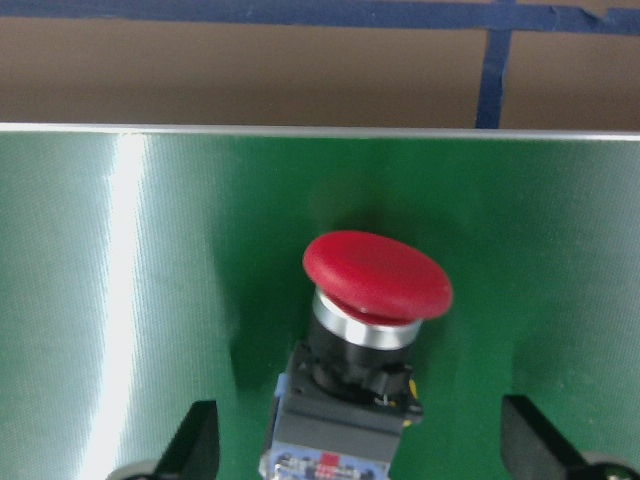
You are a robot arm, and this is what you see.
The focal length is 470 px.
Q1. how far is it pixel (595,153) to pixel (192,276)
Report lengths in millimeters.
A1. Best guess: 122 mm.

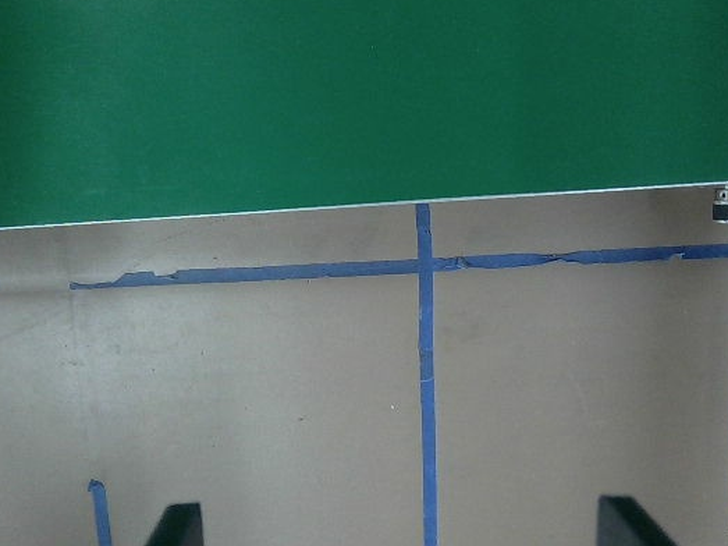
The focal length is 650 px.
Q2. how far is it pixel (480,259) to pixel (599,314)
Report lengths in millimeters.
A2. Best guess: 95 mm.

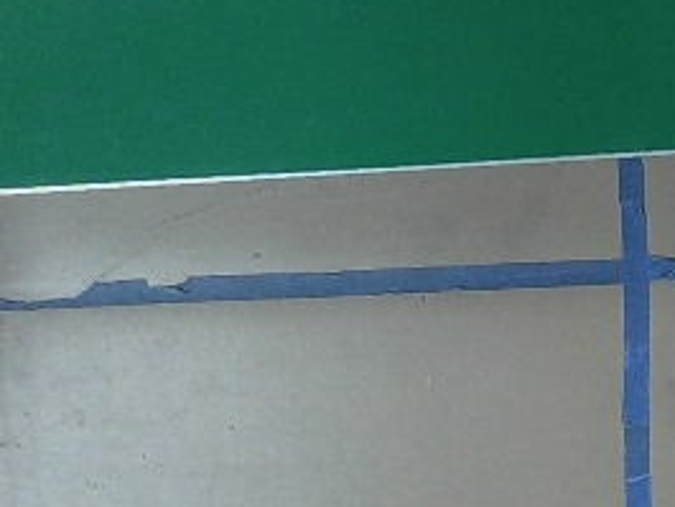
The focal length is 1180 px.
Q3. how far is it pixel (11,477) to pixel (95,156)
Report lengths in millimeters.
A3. Best guess: 163 mm.

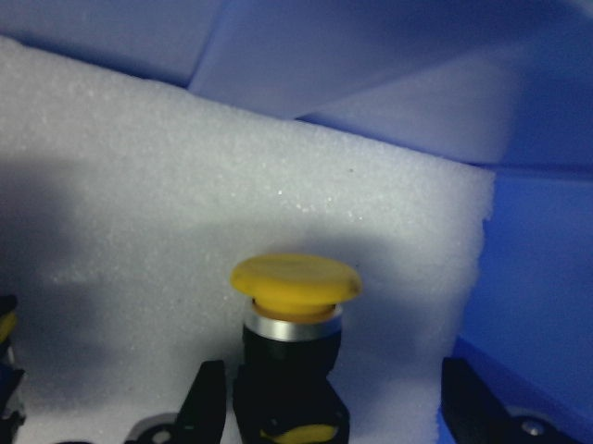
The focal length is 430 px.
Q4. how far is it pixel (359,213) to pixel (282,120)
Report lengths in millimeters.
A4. Best guess: 42 mm.

